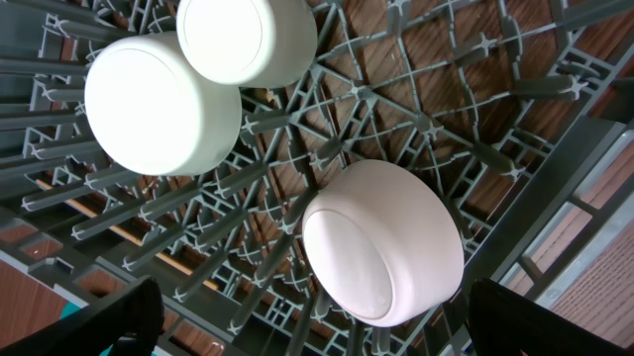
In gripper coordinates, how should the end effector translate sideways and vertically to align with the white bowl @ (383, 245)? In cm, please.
right by 3.9, down by 4.1
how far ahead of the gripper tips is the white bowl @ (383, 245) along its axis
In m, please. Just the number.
0.079
